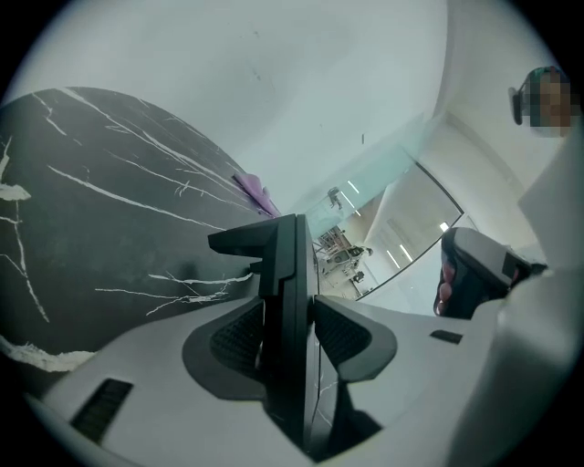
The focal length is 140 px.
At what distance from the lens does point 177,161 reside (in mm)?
194

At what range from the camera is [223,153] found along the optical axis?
1.470ft

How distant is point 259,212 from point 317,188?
2.346ft

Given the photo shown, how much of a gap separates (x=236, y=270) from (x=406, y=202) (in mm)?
3137

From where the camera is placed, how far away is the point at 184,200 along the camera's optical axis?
0.169 m

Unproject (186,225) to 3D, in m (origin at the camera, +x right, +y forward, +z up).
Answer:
(-0.134, 0.149, 0.008)

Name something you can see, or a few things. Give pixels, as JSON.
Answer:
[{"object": "telephone", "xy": [291, 274]}]

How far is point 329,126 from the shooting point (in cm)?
60.8

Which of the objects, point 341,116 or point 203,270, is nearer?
point 203,270

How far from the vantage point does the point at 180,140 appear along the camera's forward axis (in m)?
0.235

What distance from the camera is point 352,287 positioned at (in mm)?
3168

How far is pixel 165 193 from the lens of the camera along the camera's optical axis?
0.463ft

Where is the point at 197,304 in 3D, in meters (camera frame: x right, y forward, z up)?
(-0.089, 0.105, -0.068)

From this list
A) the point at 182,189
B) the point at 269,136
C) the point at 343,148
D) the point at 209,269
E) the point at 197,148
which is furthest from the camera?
the point at 343,148

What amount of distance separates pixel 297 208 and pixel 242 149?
2.150 ft

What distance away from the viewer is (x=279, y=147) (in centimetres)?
60.0

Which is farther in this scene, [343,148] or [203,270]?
[343,148]

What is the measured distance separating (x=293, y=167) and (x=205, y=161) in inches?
21.29
